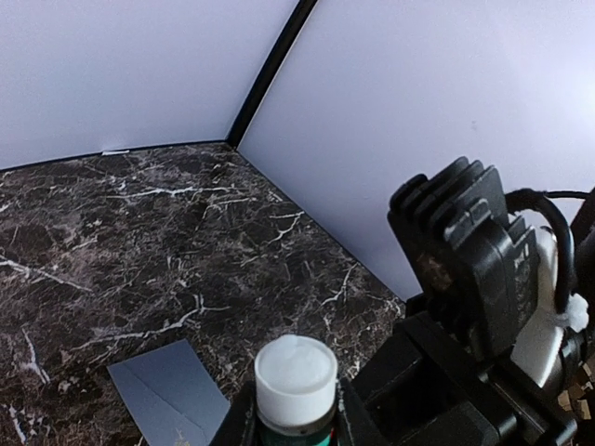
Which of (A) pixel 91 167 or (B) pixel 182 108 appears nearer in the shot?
(A) pixel 91 167

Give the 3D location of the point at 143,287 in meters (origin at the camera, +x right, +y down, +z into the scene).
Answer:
(-0.196, 0.085, 0.393)

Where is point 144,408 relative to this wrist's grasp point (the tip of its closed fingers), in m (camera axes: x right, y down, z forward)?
(-0.156, 0.140, 0.183)

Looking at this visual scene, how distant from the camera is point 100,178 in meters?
0.50

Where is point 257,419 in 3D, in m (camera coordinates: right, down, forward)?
(-0.008, 0.049, 0.070)

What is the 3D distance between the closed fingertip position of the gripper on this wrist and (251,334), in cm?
35.3

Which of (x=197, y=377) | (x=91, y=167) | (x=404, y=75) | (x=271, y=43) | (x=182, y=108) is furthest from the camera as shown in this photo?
(x=271, y=43)

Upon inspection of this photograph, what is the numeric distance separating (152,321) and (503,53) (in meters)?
0.79

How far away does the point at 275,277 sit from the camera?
1.771ft

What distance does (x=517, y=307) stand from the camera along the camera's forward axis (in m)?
0.06

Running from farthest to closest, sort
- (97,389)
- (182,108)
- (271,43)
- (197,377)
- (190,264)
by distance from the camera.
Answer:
(271,43) → (182,108) → (190,264) → (197,377) → (97,389)

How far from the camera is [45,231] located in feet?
1.18

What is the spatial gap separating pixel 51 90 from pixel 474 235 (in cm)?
59.1

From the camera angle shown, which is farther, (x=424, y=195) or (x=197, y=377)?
(x=197, y=377)

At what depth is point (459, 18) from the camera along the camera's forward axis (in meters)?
0.52

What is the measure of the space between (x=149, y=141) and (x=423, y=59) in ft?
2.10

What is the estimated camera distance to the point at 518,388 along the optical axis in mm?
84

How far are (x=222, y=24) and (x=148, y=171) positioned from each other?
1.146ft

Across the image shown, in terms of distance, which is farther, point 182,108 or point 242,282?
point 182,108

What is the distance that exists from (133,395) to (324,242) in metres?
0.51

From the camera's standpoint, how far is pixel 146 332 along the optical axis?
348mm

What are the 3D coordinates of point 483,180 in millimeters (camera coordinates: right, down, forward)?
(43, -10, 61)

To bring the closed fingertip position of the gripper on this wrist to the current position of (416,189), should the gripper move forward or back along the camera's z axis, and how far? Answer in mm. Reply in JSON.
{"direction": "back", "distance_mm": 21}

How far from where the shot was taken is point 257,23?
0.65 m

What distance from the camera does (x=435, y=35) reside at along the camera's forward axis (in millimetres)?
558

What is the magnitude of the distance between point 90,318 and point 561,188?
839 mm

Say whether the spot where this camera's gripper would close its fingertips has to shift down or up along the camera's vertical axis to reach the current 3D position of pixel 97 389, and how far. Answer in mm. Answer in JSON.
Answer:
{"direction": "down", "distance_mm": 120}
